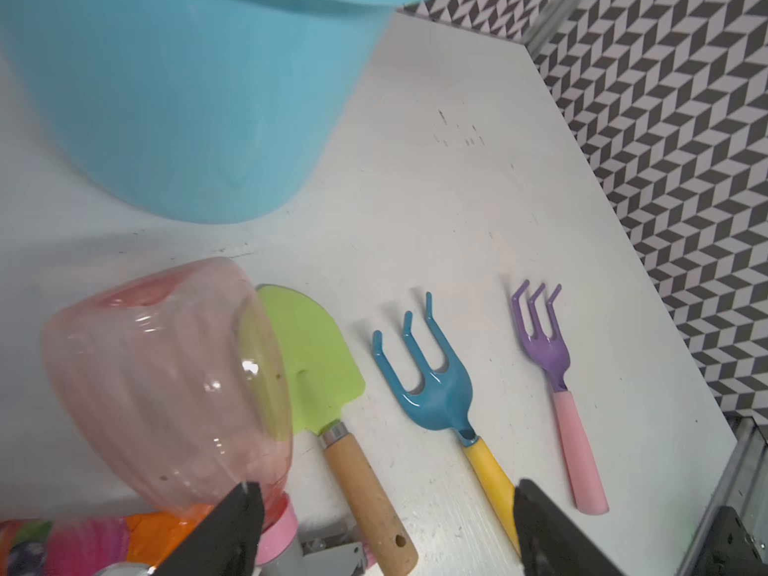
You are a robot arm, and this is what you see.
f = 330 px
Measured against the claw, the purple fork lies right.
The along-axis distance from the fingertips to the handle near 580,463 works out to 5.8 in.
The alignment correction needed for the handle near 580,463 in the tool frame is 7.8 in right and 7.0 in down.
